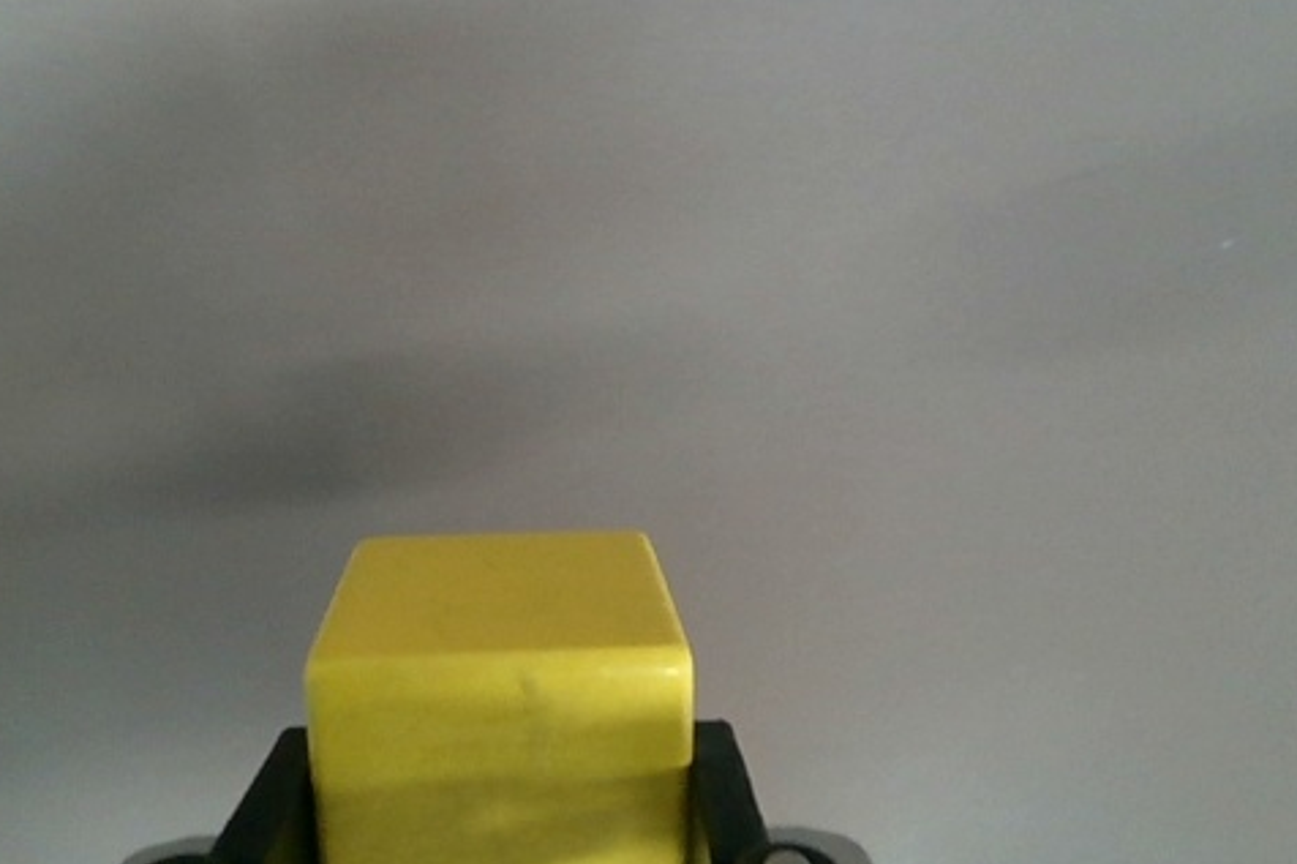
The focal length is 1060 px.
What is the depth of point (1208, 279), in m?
0.334
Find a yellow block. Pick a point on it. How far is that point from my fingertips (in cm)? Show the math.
Where the fingertips would meet: at (506, 772), depth: about 16.4 cm
Yellow block: at (499, 677), depth: about 13.2 cm
Ahead = object depth - fingertip depth = 13.2 - 16.4 = -3.2 cm
Right of the fingertips: about 0.1 cm
Down from the fingertips: about -2.4 cm
Straight-line distance = sqrt(ahead^2 + right^2 + down^2) = sqrt((-3.2)^2 + 0.1^2 + (-2.4)^2) = 4.0 cm
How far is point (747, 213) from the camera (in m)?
0.325
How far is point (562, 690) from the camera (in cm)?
13.2
